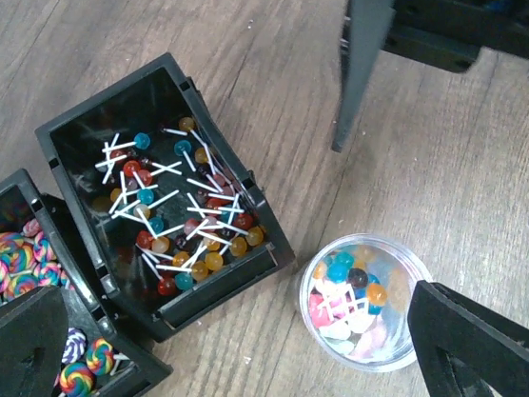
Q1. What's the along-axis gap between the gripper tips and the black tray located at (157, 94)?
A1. 0.235 meters

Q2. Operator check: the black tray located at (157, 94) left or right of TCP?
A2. left

